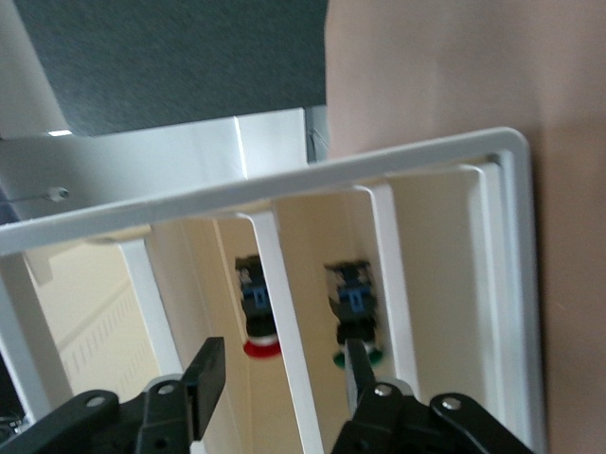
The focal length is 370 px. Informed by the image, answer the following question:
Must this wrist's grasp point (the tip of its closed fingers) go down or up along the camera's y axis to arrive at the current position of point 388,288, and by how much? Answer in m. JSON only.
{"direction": "up", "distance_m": 0.029}

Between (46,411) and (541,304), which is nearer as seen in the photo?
(46,411)

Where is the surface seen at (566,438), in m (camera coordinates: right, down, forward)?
(0.160, 0.128, 0.224)

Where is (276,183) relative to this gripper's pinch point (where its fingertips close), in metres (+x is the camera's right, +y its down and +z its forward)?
(-0.005, -0.086, 0.018)

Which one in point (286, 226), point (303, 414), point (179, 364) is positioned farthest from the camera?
point (286, 226)

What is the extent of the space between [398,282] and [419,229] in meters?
0.06

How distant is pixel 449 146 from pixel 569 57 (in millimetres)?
68

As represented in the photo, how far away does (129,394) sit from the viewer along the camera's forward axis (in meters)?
0.28

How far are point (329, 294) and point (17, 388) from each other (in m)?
0.19

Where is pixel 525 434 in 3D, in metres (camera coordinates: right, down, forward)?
(0.146, 0.136, 0.243)

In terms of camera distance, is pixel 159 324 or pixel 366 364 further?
pixel 159 324

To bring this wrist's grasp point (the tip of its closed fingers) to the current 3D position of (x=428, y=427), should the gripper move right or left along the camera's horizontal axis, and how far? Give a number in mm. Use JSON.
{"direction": "right", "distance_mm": 45}

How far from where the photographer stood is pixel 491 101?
23.7 centimetres

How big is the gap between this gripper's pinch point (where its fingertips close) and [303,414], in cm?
7.6

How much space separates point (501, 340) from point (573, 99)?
0.482 feet

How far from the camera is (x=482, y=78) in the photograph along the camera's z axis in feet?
0.79

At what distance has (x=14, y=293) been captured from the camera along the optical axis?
0.591 ft

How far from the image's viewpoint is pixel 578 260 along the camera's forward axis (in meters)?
0.19

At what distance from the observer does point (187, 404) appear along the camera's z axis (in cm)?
10.8

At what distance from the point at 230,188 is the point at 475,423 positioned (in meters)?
0.14

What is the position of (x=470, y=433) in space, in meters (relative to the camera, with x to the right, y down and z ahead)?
(0.042, 0.052, 0.093)

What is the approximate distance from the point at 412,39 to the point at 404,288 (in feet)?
0.75

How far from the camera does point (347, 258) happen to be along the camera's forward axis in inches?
11.01

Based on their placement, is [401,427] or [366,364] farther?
[366,364]

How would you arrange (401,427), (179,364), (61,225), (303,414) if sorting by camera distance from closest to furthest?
(401,427)
(61,225)
(179,364)
(303,414)

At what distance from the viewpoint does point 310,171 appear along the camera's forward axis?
0.18 m

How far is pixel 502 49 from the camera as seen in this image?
22.0cm
